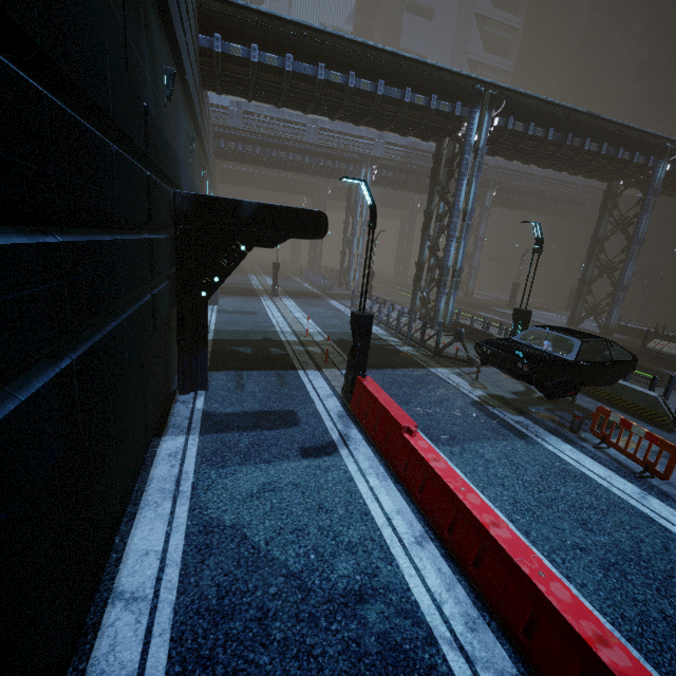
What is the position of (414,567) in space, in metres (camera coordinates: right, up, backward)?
(1.05, -3.15, -4.63)

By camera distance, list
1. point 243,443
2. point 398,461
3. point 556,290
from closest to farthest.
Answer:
point 398,461, point 243,443, point 556,290

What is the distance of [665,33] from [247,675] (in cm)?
6827

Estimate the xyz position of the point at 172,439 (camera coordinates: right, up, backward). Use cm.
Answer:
(-336, -207, -688)

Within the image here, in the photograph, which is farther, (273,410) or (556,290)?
(556,290)

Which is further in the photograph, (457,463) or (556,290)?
(556,290)

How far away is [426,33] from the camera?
51625 mm

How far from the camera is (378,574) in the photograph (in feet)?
14.7

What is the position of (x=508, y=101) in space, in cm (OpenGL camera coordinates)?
(829, 1147, -1642)

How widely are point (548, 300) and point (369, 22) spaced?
6721cm

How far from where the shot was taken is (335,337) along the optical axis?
15859 mm

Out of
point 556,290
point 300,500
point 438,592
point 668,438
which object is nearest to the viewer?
point 438,592

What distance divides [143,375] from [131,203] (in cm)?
305

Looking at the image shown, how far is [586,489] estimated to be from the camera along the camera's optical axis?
669 centimetres

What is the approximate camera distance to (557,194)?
123 feet

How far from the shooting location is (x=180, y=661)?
3.36 m

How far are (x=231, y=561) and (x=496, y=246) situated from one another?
55031 millimetres

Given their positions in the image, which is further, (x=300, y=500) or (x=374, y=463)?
(x=374, y=463)

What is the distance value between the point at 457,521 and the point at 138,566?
14.1 feet

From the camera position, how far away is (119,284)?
3879mm

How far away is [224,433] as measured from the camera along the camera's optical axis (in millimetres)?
7281

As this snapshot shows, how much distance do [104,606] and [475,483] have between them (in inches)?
234

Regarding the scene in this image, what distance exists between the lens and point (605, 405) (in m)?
11.1
